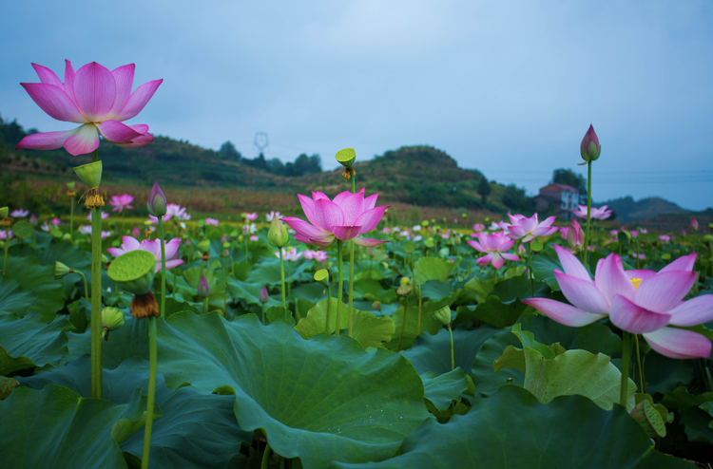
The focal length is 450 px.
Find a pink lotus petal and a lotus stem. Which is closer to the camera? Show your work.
Pink lotus petal: pixel (563, 312), depth ~ 62.5 cm
Lotus stem: pixel (95, 298), depth ~ 72.7 cm
Depths: 62.5 < 72.7
Closer: pink lotus petal
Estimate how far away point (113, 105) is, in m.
0.748
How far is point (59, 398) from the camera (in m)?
0.712
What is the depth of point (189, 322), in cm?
82.0
